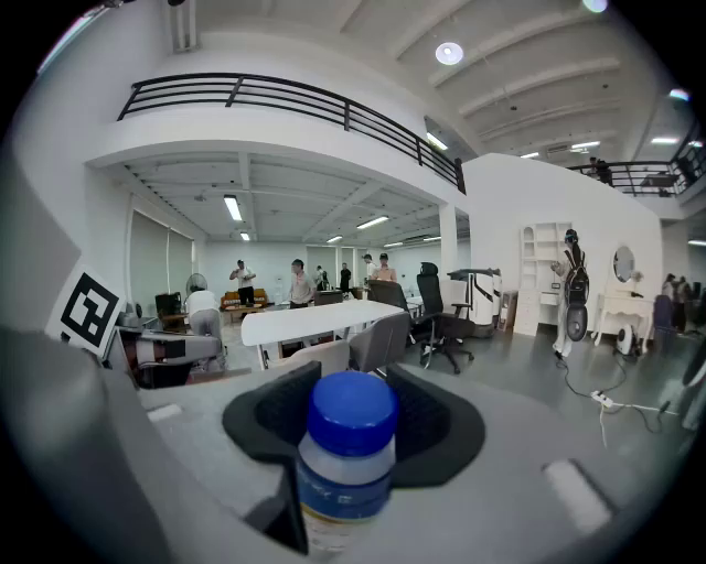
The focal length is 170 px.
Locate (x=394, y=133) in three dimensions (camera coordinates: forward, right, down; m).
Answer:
(2.361, 0.730, -2.645)

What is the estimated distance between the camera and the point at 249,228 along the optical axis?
4.696 metres

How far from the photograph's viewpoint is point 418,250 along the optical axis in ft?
19.244

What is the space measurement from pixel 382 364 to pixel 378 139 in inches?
118.11

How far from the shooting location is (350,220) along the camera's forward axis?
4840 millimetres

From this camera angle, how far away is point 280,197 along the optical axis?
10.094ft

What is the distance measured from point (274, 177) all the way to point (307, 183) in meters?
0.576

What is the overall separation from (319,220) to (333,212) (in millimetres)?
975

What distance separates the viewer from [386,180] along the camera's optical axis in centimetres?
213.4

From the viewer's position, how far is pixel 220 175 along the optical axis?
1891mm

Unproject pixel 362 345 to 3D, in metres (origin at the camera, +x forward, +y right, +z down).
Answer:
(0.933, 0.051, 0.378)

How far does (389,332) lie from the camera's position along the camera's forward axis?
0.976m

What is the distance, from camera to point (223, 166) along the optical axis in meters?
1.718

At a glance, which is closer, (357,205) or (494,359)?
(494,359)

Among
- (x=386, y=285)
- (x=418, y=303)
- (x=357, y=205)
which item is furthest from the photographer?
(x=357, y=205)

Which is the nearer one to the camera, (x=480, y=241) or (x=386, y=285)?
(x=386, y=285)

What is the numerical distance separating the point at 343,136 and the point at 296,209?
8.156 ft
